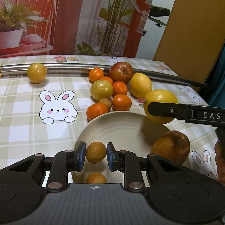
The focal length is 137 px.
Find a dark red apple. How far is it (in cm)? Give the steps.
Pixel: (121, 72)
Edges: (109, 69), (133, 74)
Size in the image = √((133 - 109)² + (74 - 69)²) = 25 px
Real size ≈ 5.9 cm
Depth = focal length · real size / size in the image = 137 · 5.9 / 25 = 32.3 cm
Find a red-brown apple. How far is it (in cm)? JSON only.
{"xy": [171, 146], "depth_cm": 16.3}
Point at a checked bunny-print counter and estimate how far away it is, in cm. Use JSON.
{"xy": [6, 117], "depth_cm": 20.8}
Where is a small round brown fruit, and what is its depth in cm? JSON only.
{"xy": [96, 152], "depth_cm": 14.7}
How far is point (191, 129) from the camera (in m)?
0.284
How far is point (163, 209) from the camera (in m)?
0.038
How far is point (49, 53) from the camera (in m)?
0.602
